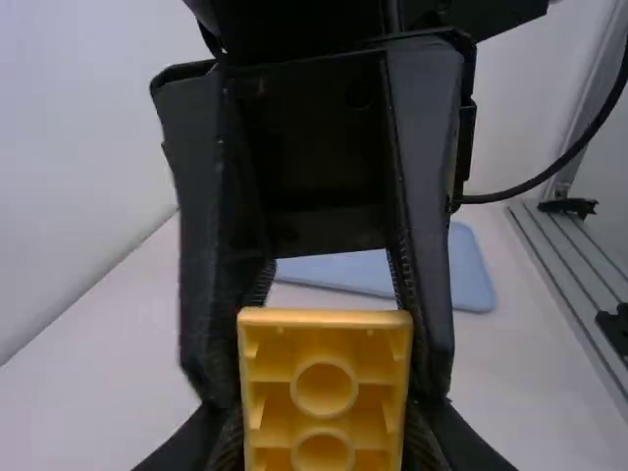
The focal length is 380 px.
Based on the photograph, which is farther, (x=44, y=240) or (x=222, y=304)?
(x=44, y=240)

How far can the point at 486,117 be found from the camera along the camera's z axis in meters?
0.77

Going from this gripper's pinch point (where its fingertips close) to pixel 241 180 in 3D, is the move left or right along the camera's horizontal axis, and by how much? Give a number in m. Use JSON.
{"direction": "left", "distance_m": 0.022}

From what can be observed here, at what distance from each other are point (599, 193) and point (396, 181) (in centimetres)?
90.3

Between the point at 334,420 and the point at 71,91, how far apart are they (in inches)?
22.41

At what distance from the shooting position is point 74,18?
0.47 metres

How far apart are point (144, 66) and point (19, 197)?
30.8 centimetres

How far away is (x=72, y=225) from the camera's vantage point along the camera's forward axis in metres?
0.52

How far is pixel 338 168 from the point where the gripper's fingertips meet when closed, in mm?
62

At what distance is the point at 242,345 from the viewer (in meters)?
0.07

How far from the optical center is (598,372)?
18.30 inches

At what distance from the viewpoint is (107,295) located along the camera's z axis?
531mm

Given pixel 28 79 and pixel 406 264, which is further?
pixel 28 79

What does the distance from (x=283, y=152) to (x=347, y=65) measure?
0.03m

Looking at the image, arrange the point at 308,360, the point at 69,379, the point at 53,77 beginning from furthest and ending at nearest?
the point at 53,77, the point at 69,379, the point at 308,360

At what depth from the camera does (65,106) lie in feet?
1.57

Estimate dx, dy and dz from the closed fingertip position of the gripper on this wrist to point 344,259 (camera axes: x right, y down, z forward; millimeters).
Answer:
(37, -1, 546)

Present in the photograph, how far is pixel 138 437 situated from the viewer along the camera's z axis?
0.36 meters

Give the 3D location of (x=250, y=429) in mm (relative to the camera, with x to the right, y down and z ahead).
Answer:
(-14, 36, 73)

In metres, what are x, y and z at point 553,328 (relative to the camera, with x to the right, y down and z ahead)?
(0.324, 0.125, 0.532)

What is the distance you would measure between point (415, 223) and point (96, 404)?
1.423ft

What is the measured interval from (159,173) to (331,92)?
0.68 m

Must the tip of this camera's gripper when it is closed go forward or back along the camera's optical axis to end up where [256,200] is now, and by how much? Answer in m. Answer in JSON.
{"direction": "forward", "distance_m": 0.026}

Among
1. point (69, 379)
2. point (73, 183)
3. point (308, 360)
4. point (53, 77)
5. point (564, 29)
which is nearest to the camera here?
point (308, 360)

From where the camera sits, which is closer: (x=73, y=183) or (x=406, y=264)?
(x=406, y=264)

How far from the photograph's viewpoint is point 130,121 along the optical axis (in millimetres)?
609

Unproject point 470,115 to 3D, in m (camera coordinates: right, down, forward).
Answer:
(0.049, -0.041, 0.126)
